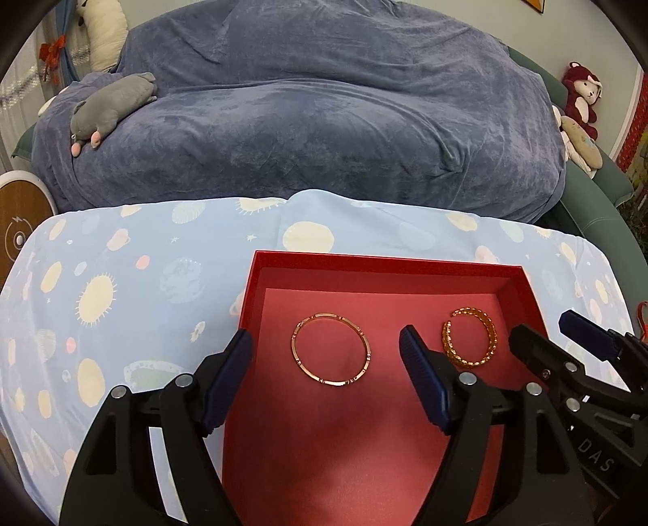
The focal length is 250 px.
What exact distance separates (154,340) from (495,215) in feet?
3.42

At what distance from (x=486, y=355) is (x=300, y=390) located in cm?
16.3

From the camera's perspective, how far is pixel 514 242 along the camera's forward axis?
0.903 feet

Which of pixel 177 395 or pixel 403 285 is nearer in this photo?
pixel 177 395

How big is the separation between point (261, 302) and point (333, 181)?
0.56 m

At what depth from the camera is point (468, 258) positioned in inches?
9.75

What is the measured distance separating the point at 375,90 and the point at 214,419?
3.250 feet

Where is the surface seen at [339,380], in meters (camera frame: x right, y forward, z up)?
(0.011, 0.167, -0.085)

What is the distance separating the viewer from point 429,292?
0.21 m

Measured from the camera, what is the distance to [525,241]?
0.28 metres

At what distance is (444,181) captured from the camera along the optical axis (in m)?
0.69

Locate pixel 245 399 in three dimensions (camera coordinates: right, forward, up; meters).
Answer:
(-0.056, 0.153, -0.097)

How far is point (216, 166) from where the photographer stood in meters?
0.61

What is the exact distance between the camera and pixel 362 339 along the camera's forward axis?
18.7 centimetres

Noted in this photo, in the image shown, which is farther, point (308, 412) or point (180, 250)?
point (180, 250)

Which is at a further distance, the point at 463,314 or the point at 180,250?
the point at 180,250

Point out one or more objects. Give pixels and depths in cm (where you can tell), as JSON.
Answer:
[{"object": "red box", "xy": [384, 266], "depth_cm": 18.3}, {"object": "blue-grey throw", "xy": [315, 121], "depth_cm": 58.2}, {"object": "grey plush toy", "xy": [111, 108]}, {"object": "thin rose-gold bangle", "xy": [330, 349]}, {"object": "gold chain-link cuff", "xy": [470, 338]}]

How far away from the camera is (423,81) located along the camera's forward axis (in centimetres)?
75.2
